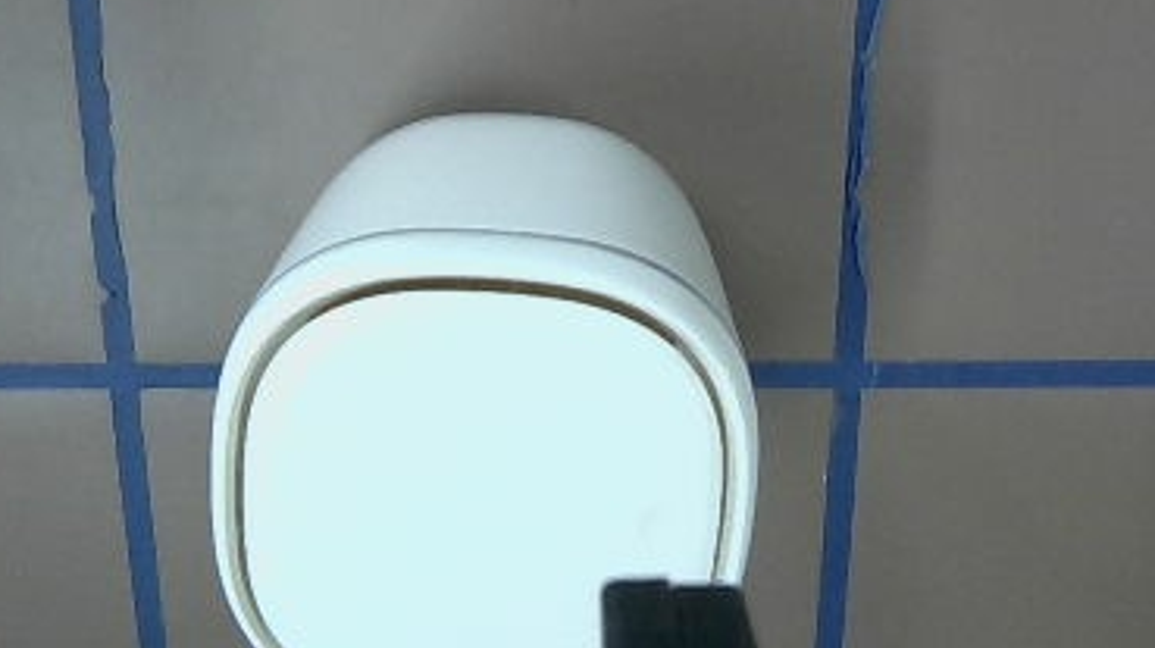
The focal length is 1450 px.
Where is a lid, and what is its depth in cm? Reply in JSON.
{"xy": [464, 455], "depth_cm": 34.2}
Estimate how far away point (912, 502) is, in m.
0.50
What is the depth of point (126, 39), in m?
0.45
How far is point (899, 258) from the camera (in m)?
0.47
